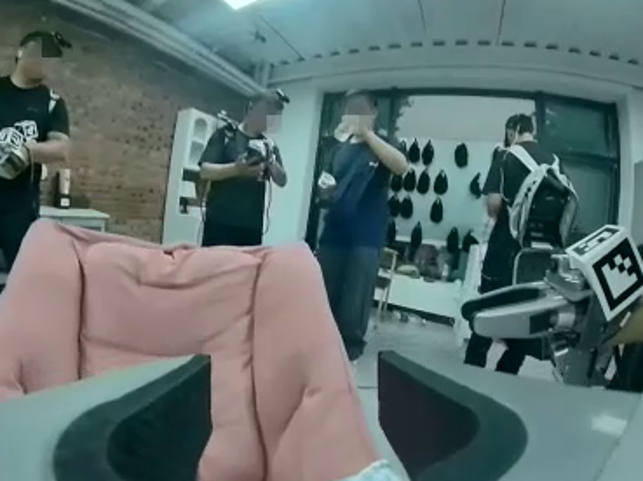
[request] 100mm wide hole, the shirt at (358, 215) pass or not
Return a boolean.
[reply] False
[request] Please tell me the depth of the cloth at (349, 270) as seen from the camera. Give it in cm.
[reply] Estimated at 144.3cm.
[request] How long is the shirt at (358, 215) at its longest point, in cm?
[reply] About 56.4cm, I think.
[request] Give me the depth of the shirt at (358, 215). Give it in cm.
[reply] About 141.4cm from the camera.
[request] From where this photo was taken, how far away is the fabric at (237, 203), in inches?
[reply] 59.0in or so.
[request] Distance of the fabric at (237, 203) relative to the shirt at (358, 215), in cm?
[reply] About 68.3cm.
